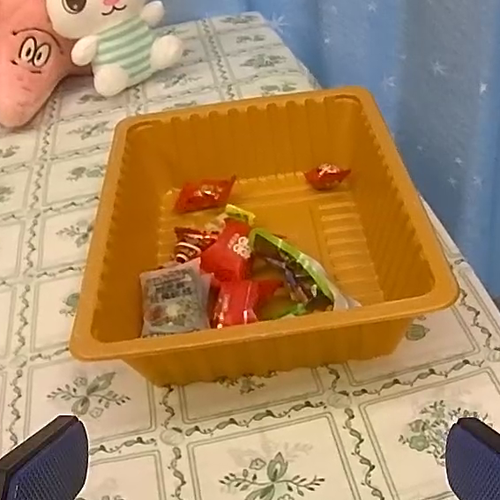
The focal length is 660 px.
Operator: The gripper's maximum opening is 160 millimetres. Is the orange plastic tray seen at (369, 229) narrow enough to go between the fingers?
A) No B) Yes
Robot: A
Operator: Can you tell me if the pink plush seen at (26, 58) is right or left of the orange plastic tray seen at (369, 229) in this shot?
A) right B) left
Robot: B
Operator: If the white rabbit plush seen at (100, 6) were picked up and set down at the orange plastic tray seen at (369, 229), which way would it have moved across the image: left or right?
A) right B) left
Robot: A
Operator: Up or down: where is the orange plastic tray seen at (369, 229) in the image relative to the white rabbit plush seen at (100, 6)?
A) down B) up
Robot: A
Operator: With respect to the picture, does the orange plastic tray seen at (369, 229) head down or up to reach the pink plush seen at (26, 58)?
A) down B) up
Robot: B
